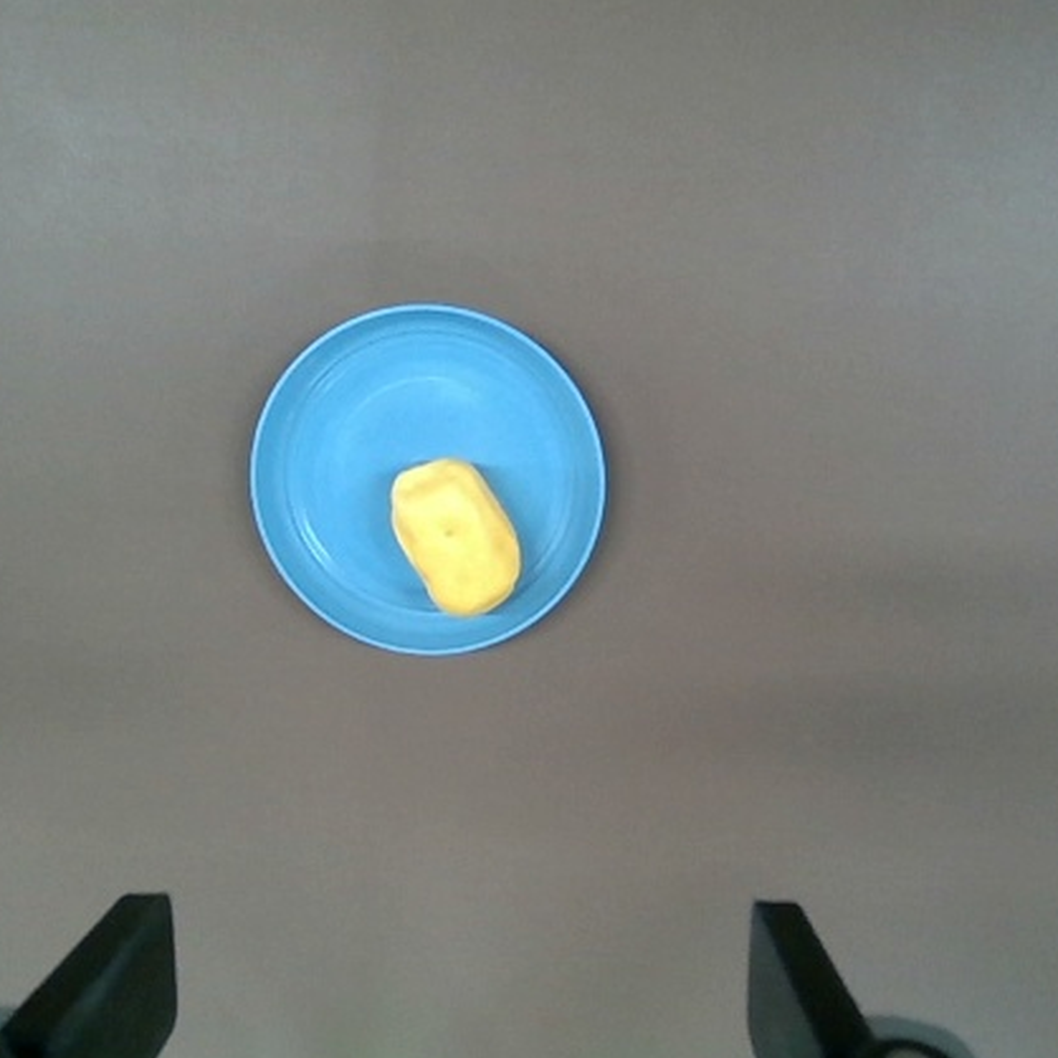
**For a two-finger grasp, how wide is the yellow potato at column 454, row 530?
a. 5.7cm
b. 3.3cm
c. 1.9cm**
a.

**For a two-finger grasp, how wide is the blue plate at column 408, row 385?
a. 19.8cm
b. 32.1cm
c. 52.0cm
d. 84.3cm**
a.

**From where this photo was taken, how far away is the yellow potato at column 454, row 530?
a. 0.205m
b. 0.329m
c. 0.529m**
c.

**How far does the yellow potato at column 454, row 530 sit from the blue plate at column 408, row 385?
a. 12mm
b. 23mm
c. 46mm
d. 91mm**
d.

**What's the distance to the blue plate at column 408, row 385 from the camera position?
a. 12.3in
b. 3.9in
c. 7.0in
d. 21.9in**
d.

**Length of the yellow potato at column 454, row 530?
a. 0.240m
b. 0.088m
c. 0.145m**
b.

